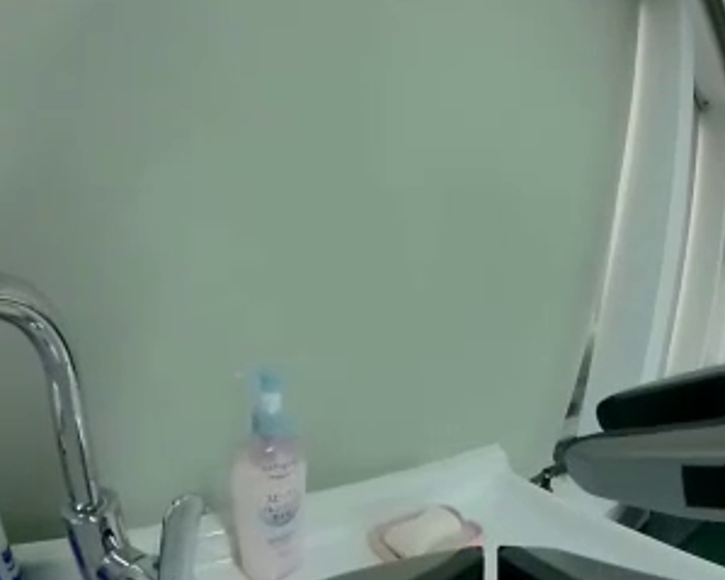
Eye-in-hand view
**Need the closer of the surface at (583, 105) and the surface at (420, 103) to the camera. Use a full sentence.**
Looking at the surface at (583, 105) and the surface at (420, 103), the camera sits closer to the surface at (420, 103).

**Who is nearer to the camera, the surface at (316, 447) or the surface at (345, 493)? Use a full sentence.**
Measured from the camera, the closer of the surface at (316, 447) and the surface at (345, 493) is the surface at (345, 493).

**Give the pixel coordinates of any soap.**
(425, 532)

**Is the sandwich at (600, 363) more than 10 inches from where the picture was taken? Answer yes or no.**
I'd need a view that shows the sandwich, and this one doesn't.

